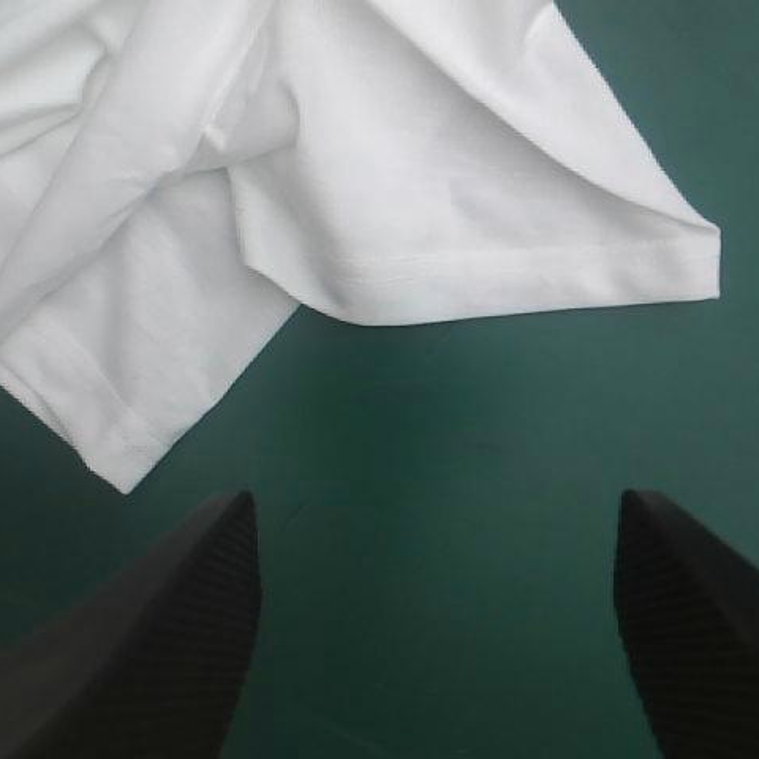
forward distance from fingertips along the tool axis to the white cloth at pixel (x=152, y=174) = 13 centimetres
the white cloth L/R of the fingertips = Left
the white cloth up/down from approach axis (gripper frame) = Up by 4 centimetres
